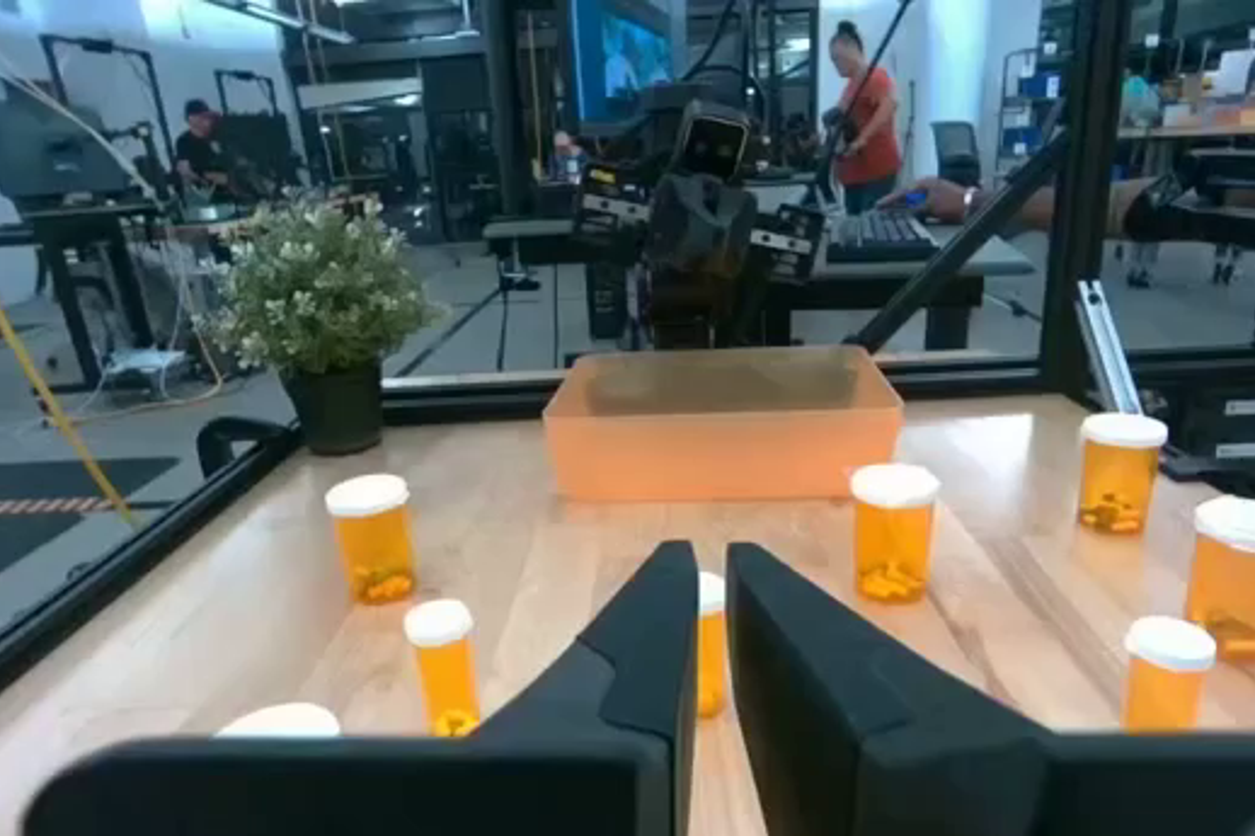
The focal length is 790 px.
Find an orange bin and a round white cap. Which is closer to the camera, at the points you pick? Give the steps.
Orange bin: at (740, 422), depth ≈ 52.6 cm
Round white cap: at (1171, 643), depth ≈ 28.2 cm
Compare the depths: 28.2 < 52.6
Closer: round white cap
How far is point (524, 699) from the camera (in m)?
0.06
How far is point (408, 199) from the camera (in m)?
4.45
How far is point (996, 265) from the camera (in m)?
0.98
